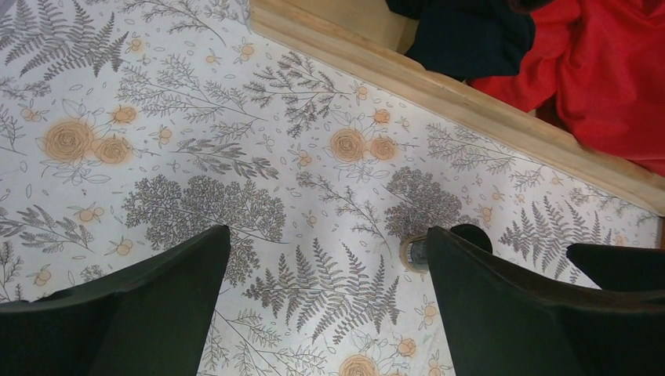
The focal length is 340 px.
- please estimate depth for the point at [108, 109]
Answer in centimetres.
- Around 33.9 cm
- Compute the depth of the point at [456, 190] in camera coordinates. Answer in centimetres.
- Around 38.8 cm
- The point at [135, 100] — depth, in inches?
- Around 13.6 in
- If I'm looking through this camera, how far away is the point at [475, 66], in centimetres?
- Around 34.7 cm
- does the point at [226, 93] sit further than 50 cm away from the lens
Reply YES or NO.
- NO
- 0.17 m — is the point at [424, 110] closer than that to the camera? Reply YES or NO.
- NO
